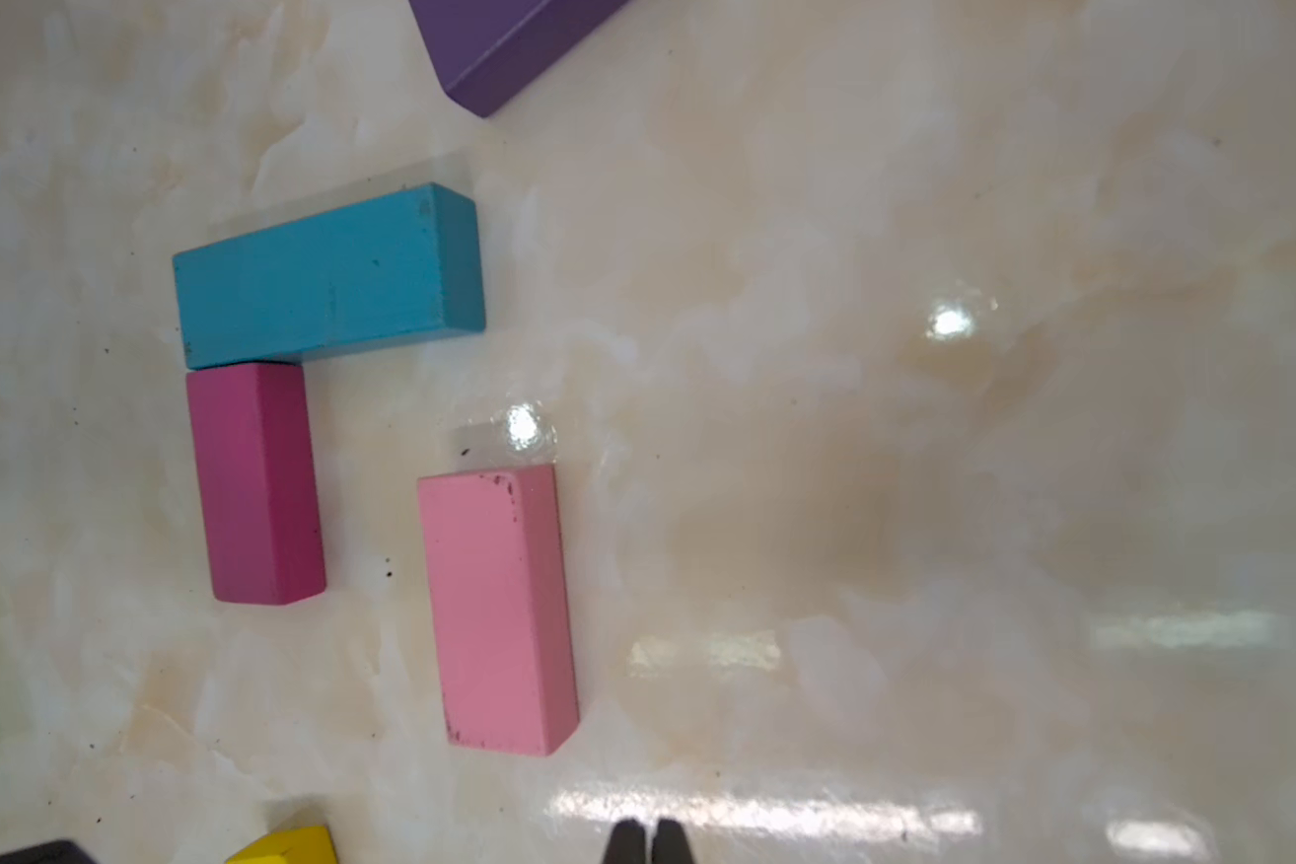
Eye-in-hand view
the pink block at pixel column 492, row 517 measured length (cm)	6
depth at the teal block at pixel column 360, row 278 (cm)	15
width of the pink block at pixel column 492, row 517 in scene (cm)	3
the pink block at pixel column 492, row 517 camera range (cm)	15
